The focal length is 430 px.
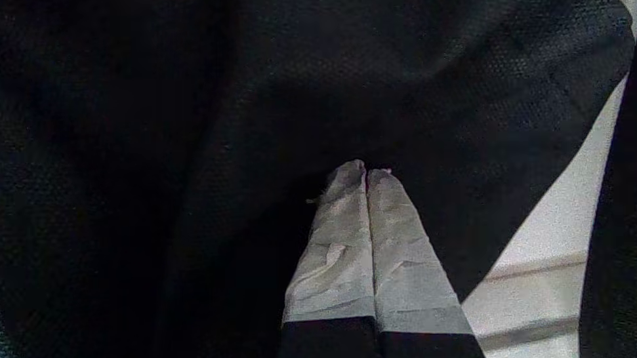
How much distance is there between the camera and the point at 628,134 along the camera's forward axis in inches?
7.98

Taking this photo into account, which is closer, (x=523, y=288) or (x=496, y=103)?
(x=496, y=103)

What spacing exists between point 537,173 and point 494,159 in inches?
1.09

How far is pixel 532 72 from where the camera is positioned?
179 millimetres

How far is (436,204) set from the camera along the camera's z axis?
0.643 feet

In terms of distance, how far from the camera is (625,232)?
8.23 inches

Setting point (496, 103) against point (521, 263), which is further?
point (521, 263)

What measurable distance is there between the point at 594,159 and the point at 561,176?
21mm

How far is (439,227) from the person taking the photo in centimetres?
20.0

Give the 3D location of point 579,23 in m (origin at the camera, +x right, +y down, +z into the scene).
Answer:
(0.109, -0.065, 0.178)

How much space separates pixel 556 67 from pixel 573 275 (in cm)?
11.3

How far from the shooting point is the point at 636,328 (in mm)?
205

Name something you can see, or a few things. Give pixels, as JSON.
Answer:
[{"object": "black fabric", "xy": [96, 149]}]

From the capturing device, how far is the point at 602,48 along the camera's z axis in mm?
188

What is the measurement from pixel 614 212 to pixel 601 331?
6.4 cm

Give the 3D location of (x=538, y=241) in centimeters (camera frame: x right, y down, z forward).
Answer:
(11.3, 3.2, 21.5)

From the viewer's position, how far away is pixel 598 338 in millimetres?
219
